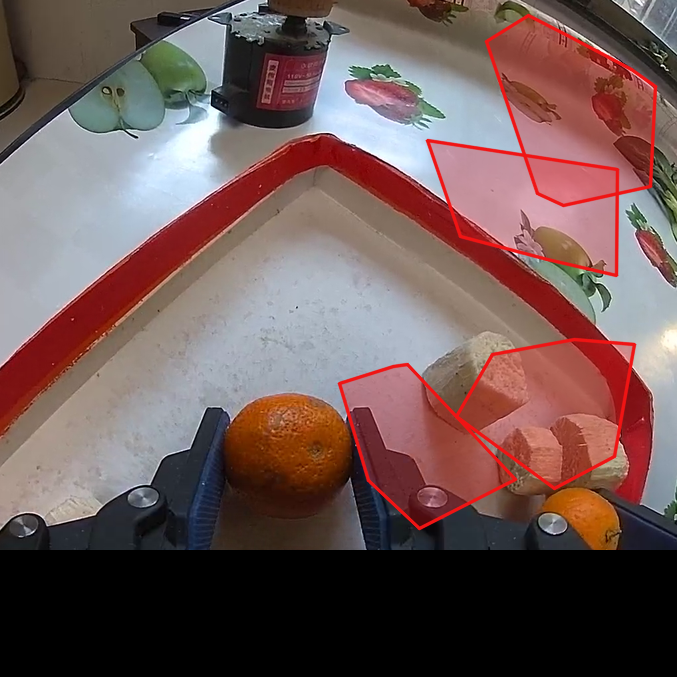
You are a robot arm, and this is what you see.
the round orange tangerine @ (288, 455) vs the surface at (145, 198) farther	The surface at (145, 198)
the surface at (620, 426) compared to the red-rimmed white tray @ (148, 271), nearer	The red-rimmed white tray @ (148, 271)
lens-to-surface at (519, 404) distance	12.2 cm
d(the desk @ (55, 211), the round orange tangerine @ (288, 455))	14.0 cm
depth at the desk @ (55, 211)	14.4 cm
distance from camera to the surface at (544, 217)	24.7 cm
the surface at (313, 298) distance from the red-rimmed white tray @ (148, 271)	6.4 cm
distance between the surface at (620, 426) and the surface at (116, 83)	31.4 cm
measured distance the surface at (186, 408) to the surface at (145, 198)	9.9 cm
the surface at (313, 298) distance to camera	15.9 cm
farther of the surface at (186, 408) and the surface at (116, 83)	The surface at (116, 83)
